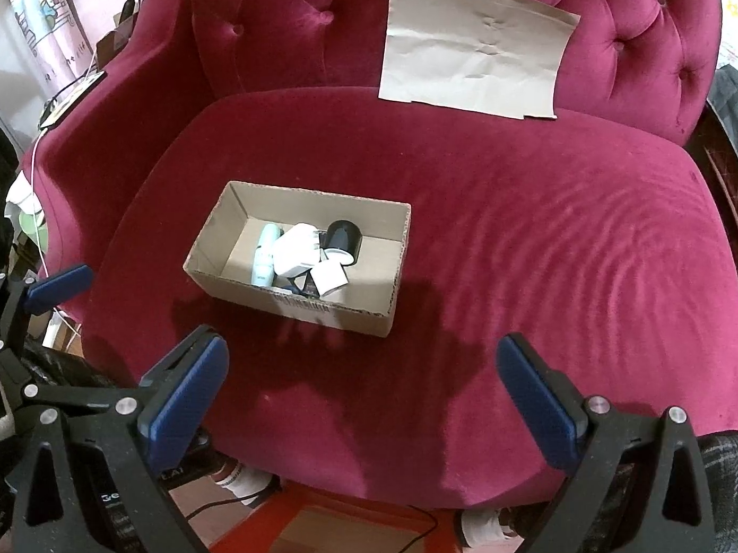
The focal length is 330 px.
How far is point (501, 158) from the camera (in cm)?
42.5
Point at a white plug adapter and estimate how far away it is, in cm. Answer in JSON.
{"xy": [294, 254], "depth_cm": 32.3}
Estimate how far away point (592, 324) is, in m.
0.296
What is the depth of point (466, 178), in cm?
41.2
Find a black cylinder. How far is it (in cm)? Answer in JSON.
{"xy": [344, 236], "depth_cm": 34.1}
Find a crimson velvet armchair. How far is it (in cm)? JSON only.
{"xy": [556, 244], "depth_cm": 35.1}
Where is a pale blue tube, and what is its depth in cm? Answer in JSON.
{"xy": [265, 257], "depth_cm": 34.4}
